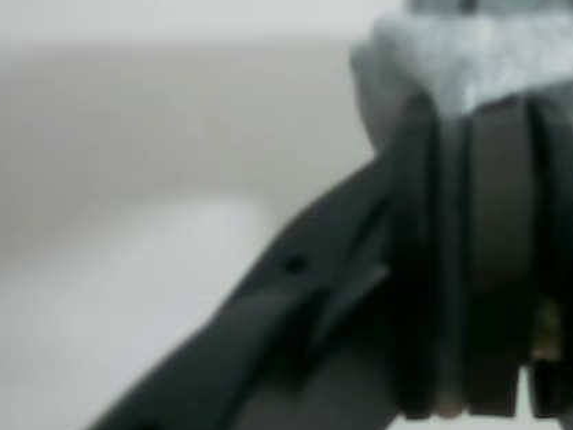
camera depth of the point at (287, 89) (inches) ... 8
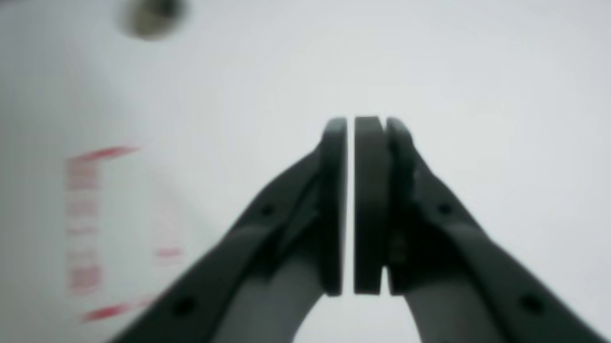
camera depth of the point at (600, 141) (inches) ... 13
